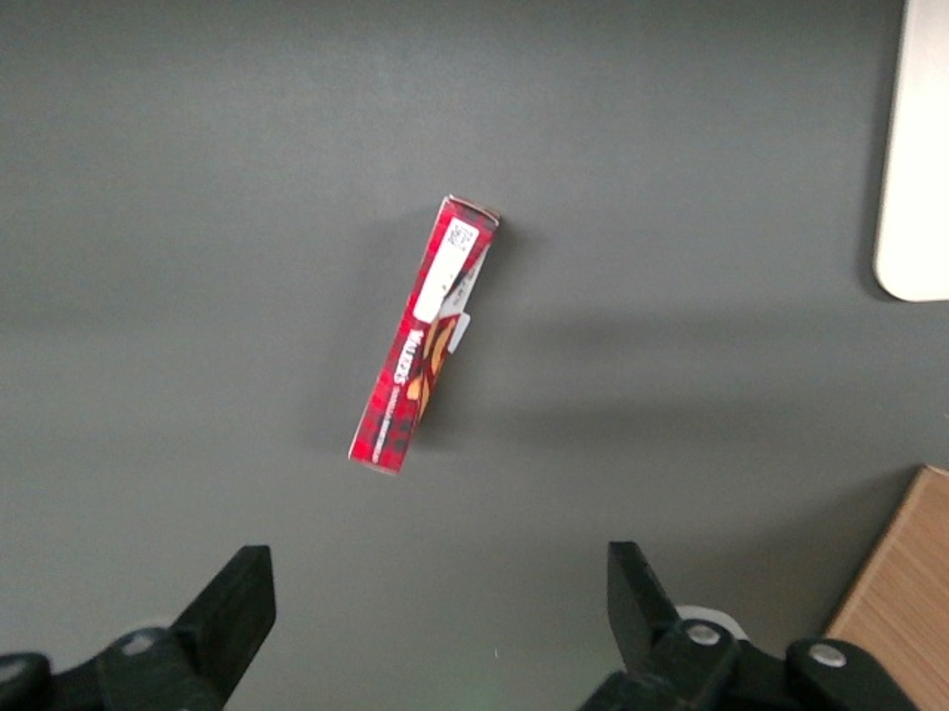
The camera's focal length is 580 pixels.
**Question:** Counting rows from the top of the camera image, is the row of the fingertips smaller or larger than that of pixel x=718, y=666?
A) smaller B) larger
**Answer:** A)

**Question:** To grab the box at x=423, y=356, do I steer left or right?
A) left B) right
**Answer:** A)

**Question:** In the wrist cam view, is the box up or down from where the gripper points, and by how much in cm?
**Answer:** 1.5 cm up

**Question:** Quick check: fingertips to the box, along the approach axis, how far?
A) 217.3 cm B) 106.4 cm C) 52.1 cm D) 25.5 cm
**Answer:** D)

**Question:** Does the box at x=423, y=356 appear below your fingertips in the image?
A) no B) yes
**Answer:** A)

